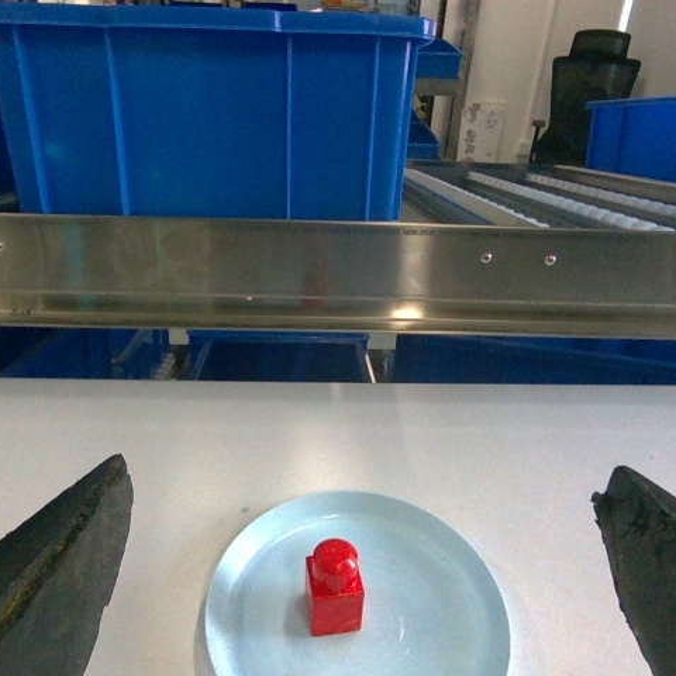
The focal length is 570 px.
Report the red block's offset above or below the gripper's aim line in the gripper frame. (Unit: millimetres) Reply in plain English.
You need 213 millimetres down.
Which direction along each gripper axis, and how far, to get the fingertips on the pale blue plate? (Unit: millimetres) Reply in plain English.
70 millimetres to the right, 250 millimetres down and 152 millimetres forward.
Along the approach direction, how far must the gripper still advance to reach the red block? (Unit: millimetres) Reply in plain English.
137 millimetres forward.
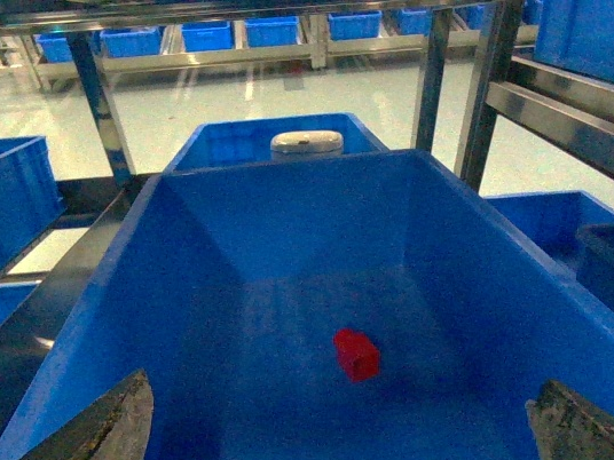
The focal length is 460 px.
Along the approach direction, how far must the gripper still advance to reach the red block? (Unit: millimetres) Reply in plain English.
302 millimetres forward.
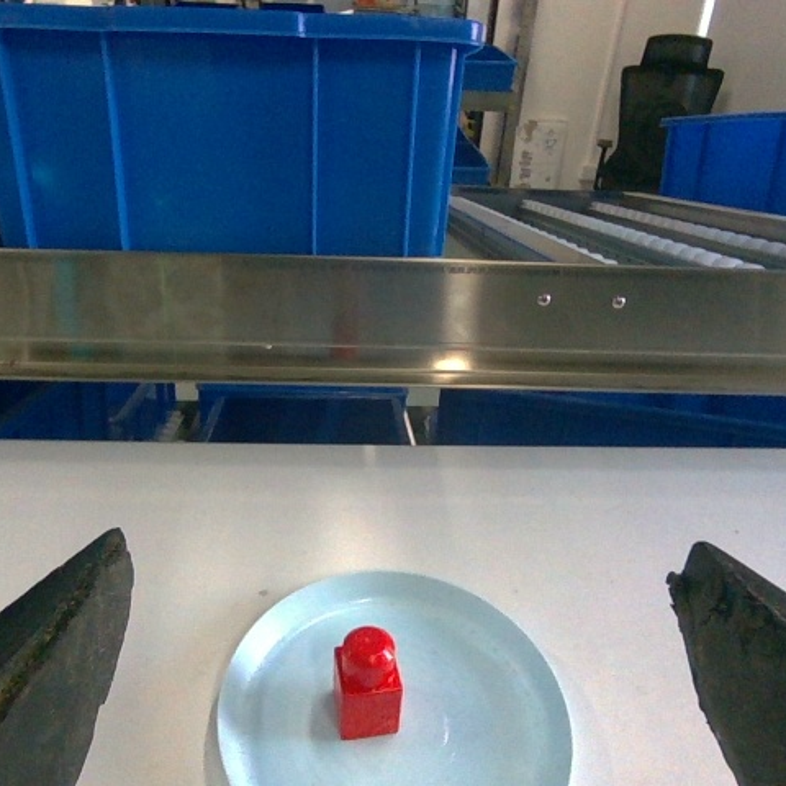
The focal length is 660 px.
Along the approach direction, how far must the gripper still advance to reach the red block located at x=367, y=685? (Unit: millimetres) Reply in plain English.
137 millimetres forward.
